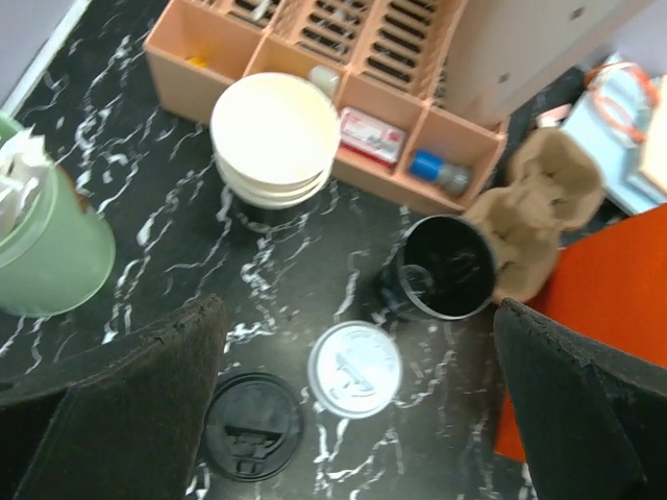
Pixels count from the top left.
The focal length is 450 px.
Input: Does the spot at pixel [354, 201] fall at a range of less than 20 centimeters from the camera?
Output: No.
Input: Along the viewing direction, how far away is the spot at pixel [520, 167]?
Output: About 45.8 centimeters.
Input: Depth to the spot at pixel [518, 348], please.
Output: About 12.5 centimeters.
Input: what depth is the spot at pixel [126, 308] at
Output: About 40.6 centimeters.
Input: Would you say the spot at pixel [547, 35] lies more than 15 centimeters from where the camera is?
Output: Yes.
